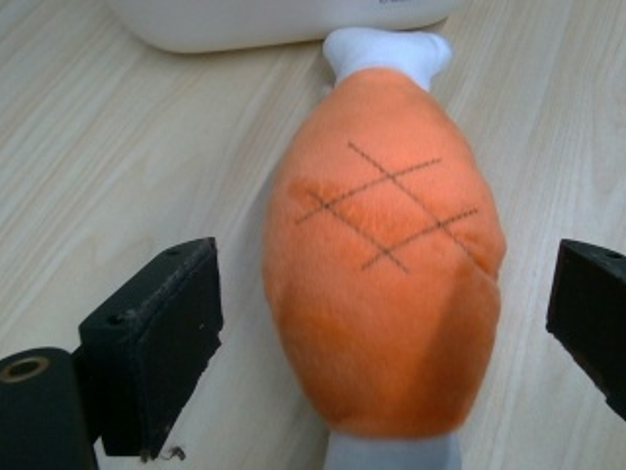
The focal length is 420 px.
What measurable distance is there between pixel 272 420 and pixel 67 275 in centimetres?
9.9

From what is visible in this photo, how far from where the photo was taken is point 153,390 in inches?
2.74

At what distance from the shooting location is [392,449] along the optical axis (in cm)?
11.4

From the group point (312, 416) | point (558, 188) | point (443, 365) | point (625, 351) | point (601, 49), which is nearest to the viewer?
point (625, 351)

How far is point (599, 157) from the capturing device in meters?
0.180

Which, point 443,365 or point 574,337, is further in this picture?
point 443,365

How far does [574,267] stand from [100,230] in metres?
0.171

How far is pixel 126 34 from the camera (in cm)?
21.2

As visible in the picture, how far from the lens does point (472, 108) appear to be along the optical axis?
0.191m

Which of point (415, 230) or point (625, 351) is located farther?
point (415, 230)

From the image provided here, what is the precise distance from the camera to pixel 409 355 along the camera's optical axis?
0.115 m

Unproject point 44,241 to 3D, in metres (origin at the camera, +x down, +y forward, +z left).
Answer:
(0.003, 0.179, 0.108)

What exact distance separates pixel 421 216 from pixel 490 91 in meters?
0.106

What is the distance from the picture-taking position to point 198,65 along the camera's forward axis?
204mm

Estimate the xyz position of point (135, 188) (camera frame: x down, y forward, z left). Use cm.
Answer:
(-1.9, 18.5, 7.4)

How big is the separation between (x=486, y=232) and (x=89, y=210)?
0.514 ft

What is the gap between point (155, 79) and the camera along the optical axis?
20.3 cm
